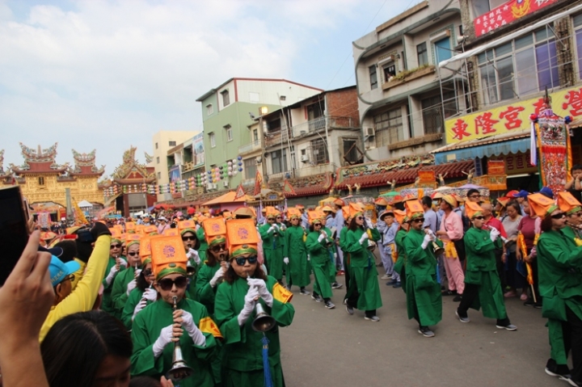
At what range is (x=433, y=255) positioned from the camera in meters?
6.41

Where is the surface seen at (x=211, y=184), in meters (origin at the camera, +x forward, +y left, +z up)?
(35.75, 6.75, 0.75)

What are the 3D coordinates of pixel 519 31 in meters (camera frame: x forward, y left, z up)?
(12.36, -6.70, 4.74)

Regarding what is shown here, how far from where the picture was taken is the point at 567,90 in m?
11.2

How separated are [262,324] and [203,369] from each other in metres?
0.56

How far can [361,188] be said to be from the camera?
62.9 feet

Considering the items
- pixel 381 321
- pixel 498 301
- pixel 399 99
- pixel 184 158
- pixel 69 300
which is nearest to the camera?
pixel 69 300

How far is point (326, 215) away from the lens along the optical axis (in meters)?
11.9

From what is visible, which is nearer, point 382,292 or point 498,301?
point 498,301

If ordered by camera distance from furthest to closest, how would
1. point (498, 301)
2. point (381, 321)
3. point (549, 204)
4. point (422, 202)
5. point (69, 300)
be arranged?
1. point (422, 202)
2. point (381, 321)
3. point (498, 301)
4. point (549, 204)
5. point (69, 300)

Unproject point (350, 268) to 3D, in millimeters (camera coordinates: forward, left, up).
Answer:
(7516, -1059, -1340)

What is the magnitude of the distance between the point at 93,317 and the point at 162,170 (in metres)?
47.5

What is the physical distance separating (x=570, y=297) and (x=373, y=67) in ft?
62.3

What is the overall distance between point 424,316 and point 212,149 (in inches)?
1255

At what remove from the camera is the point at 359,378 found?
4891mm

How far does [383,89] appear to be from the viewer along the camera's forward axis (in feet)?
66.9

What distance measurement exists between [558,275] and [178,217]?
12.5 metres

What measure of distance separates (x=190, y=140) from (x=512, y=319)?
124ft

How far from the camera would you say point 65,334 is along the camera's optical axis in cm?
140

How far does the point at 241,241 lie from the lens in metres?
3.90

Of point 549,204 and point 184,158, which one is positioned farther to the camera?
point 184,158

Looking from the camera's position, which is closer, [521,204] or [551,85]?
[521,204]

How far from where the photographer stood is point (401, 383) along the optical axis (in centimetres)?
467
